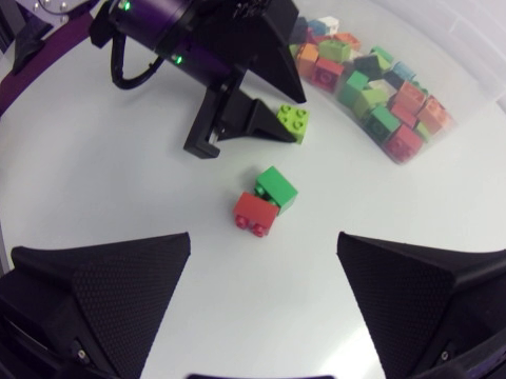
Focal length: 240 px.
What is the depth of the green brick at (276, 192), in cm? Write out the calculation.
Physical span ≈ 3.6 cm
Edges: (259, 175), (290, 206)
Span in pixels = √((290 − 259)² + (206 − 175)²) = 44 px
Depth = focal length × physical span / span in pixels = 240 × 3.6 / 44 = 19.6 cm
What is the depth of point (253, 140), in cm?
24.5
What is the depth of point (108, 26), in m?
0.127
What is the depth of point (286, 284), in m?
0.190
